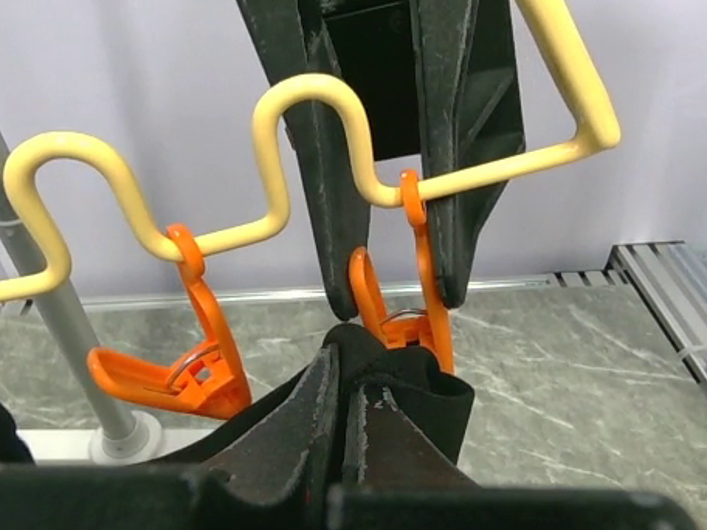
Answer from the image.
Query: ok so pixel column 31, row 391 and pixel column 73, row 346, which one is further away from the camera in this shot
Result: Pixel column 31, row 391
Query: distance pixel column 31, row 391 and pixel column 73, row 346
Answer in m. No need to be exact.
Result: 0.22 meters
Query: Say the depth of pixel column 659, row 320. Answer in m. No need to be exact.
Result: 0.64 meters
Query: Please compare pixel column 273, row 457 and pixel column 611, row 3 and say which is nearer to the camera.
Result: Pixel column 273, row 457
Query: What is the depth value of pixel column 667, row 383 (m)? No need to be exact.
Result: 0.56 meters
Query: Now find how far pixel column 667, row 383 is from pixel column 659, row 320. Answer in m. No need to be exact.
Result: 0.10 meters
